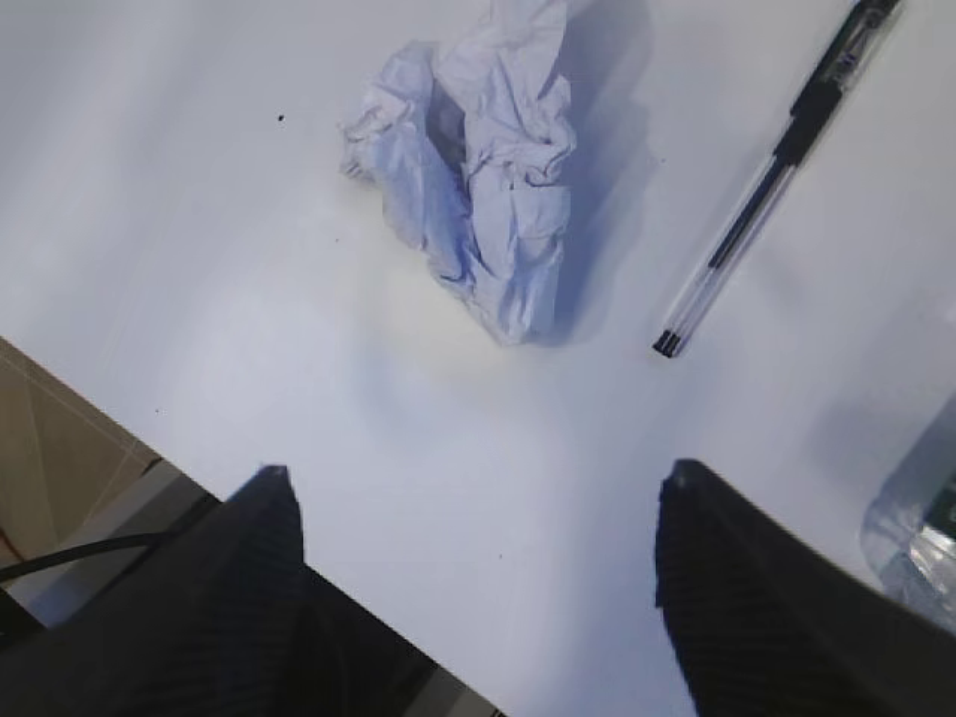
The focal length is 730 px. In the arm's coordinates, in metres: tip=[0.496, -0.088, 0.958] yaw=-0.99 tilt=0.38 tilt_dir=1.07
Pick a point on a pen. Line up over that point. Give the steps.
Pen: pixel (847, 53)
Going straight down, the gripper lands at: (545, 353)
Error right in the picture: about 0.107 m
Error up in the picture: about 0.109 m
Picture right, in the arm's axes = (cos(yaw), sin(yaw)) = (cos(-0.99), sin(-0.99)) = (0.549, -0.836)
Picture up, in the arm's axes = (-sin(yaw), cos(yaw)) = (0.836, 0.549)
Move = error right * picture right + error up * picture up = 0.107 * (0.549, -0.836) + 0.109 * (0.836, 0.549) = (0.150, -0.030) m
Target = tip + move = (0.496, -0.088) + (0.150, -0.030) = (0.646, -0.118) m
Distance to move = sqrt(0.150^2 + (-0.030)^2) = 0.153 m
Lined up before moving (within 0.02 m)? 0.153 >= 0.02, so no
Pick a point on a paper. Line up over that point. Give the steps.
Paper: pixel (463, 135)
Going straight down, the gripper lands at: (545, 353)
Error right in the picture: about -0.031 m
Error up in the picture: about 0.084 m
Picture right, in the arm's axes = (cos(yaw), sin(yaw)) = (cos(-0.99), sin(-0.99)) = (0.549, -0.836)
Picture up, in the arm's axes = (-sin(yaw), cos(yaw)) = (0.836, 0.549)
Move = error right * picture right + error up * picture up = -0.031 * (0.549, -0.836) + 0.084 * (0.836, 0.549) = (0.053, 0.072) m
Target = tip + move = (0.496, -0.088) + (0.053, 0.072) = (0.549, -0.016) m
Distance to move = sqrt(0.053^2 + 0.072^2) = 0.089 m
Lined up before moving (within 0.02 m)? 0.089 >= 0.02, so no
